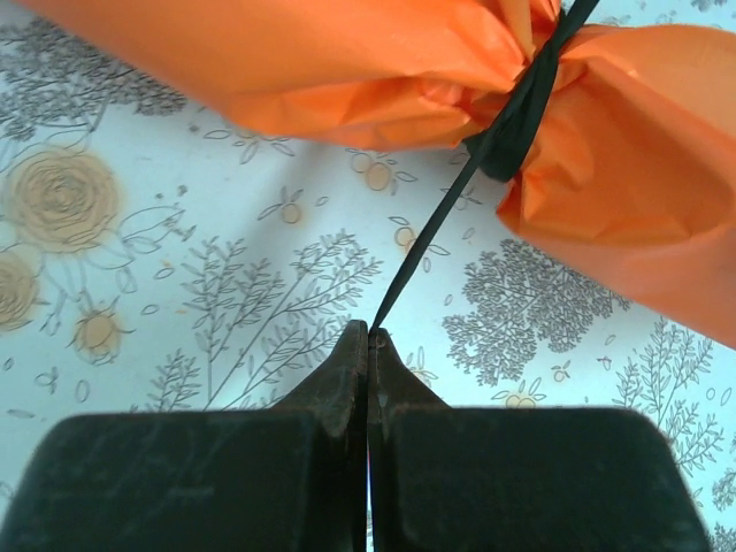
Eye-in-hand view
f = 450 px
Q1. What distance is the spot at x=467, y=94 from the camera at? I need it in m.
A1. 0.142 m.

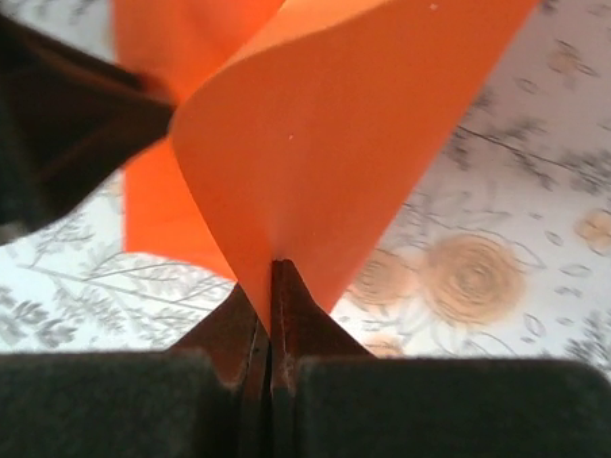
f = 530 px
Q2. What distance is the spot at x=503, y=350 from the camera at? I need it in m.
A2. 0.230 m.

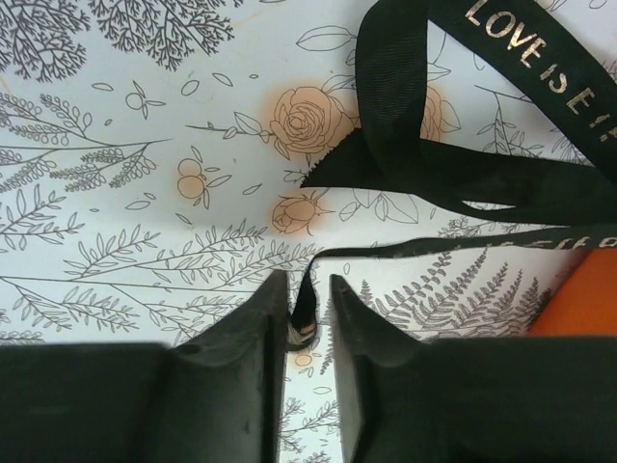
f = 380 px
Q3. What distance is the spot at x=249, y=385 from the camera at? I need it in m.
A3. 0.062 m.

